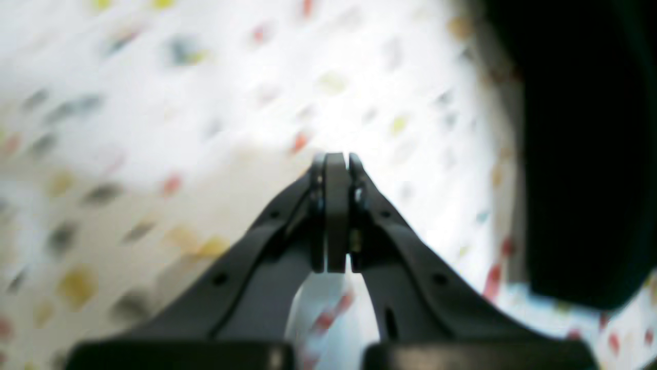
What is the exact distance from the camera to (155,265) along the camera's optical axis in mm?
117

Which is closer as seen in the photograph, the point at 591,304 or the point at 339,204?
the point at 339,204

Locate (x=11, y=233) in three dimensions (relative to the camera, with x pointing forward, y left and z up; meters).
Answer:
(0.110, 0.131, -0.019)

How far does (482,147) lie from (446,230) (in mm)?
45

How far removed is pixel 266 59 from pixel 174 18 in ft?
0.130

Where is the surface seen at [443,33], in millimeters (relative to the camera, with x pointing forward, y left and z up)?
(133, -52, 74)

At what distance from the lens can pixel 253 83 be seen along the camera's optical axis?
12.0 cm

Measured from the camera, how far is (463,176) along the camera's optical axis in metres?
0.137

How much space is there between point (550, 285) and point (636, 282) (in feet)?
0.108

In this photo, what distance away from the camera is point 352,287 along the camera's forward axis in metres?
0.131

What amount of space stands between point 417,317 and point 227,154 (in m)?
0.097

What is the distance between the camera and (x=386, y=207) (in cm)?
9.3

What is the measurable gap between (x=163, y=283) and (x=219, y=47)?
10.3 cm

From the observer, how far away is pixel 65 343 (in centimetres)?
11.4

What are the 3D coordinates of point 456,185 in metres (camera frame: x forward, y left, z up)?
(0.136, -0.060, 0.001)

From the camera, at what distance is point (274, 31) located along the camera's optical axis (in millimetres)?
120

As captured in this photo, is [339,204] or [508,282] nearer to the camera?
[339,204]

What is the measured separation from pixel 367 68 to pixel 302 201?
0.239ft

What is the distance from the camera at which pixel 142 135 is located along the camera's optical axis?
0.115m

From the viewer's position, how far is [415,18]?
0.430 feet
